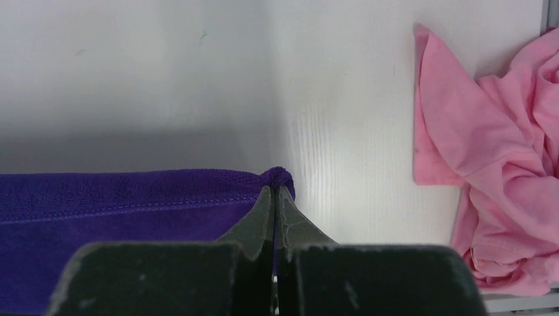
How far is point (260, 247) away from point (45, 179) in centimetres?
22.0

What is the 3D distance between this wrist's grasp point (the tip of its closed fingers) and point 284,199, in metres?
0.031

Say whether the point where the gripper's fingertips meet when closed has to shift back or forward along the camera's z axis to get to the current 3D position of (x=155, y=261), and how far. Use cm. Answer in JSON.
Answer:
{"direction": "back", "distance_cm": 11.6}

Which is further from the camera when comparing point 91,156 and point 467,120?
point 91,156

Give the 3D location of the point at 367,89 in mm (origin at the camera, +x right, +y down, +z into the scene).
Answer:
(101, -79, 320)

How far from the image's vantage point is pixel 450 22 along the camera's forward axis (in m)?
0.304

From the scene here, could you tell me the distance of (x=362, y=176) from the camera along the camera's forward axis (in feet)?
1.119

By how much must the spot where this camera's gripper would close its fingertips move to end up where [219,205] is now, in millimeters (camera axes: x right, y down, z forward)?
(-39, 15, 49)

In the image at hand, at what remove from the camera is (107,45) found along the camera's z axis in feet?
1.017

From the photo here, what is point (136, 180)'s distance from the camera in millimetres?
203

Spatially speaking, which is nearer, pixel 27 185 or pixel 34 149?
pixel 27 185

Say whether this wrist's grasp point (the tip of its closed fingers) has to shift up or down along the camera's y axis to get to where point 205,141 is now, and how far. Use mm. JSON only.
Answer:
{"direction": "up", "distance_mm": 38}

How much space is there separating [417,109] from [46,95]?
42.2cm

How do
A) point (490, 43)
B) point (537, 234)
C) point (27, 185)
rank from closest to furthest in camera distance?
point (27, 185)
point (537, 234)
point (490, 43)

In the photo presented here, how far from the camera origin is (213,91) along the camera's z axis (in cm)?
32.1

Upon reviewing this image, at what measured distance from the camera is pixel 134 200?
20.5 cm

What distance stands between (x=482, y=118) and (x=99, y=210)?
1.218ft

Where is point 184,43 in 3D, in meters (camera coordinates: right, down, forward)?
(-0.102, -0.126, 0.310)

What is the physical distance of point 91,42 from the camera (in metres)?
0.310

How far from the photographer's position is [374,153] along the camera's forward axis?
1.100 feet

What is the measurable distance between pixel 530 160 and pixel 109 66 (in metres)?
0.455

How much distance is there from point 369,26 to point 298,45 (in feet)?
0.257

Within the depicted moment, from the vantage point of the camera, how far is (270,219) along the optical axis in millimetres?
98

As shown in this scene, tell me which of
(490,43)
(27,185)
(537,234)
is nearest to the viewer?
(27,185)

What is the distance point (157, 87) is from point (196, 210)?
18.2 centimetres

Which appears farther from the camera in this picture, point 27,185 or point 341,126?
point 341,126

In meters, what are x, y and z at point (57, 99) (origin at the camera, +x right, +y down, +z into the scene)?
(-0.253, -0.068, 0.323)
